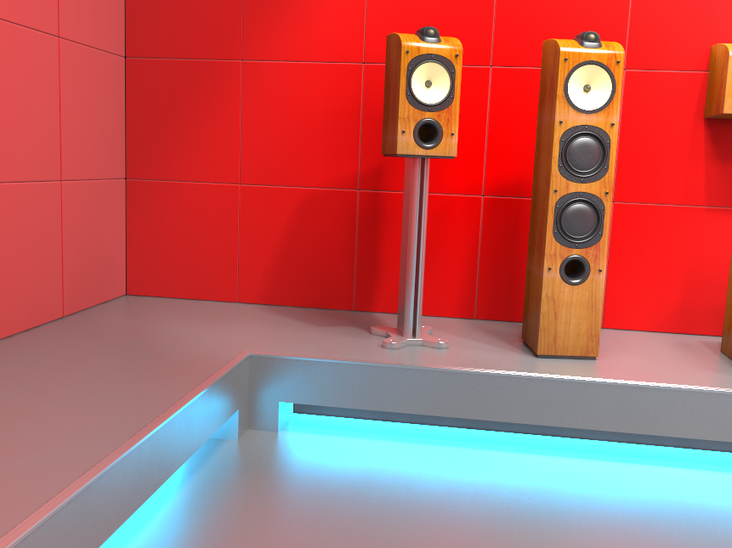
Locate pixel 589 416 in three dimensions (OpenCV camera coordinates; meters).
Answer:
(0.67, 0.43, 2.25)

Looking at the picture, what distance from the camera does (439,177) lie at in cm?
300

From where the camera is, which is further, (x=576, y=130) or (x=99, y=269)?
(x=99, y=269)

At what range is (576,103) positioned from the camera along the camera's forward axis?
2357mm

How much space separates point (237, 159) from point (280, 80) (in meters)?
0.37

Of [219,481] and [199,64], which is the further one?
[199,64]

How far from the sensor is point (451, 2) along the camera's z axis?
9.51 feet

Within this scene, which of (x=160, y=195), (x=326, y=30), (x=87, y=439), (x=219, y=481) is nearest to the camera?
(x=87, y=439)

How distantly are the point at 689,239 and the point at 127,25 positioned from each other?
240 cm

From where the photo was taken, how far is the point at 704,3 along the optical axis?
2.76m

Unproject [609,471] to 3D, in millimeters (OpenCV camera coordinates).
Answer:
(710, 576, 2201)

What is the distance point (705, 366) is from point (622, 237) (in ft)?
2.15

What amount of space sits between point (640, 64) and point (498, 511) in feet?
5.91

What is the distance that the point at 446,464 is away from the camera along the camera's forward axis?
2.20 m

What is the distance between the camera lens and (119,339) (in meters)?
2.49

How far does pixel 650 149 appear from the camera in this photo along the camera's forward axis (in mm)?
2863

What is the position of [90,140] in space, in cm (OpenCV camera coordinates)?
(-106, -51, 289)

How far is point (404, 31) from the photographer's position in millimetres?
2940

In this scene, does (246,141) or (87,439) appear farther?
(246,141)

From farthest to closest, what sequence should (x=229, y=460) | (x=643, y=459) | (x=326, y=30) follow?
(x=326, y=30), (x=643, y=459), (x=229, y=460)

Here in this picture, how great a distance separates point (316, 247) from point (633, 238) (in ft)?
4.13

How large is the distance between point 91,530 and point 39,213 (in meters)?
1.47

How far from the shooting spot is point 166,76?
3108 mm
